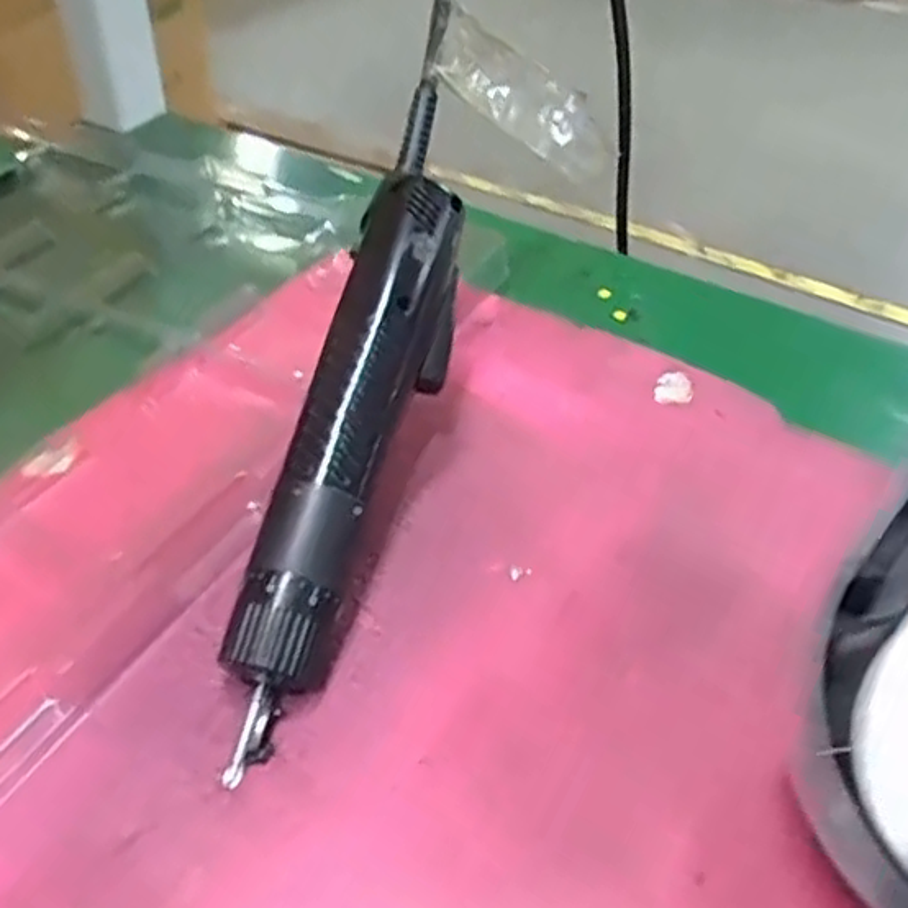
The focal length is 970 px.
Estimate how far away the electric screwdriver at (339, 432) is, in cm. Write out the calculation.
Opposite edges: (432, 180), (233, 786)
Actual size across the view ≈ 22.6 cm
Size in pixels = √((432 − 233)² + (786 − 180)²) = 638 px
Depth = focal length × actual size / size in pixels = 970 × 22.6 / 638 = 34.4 cm
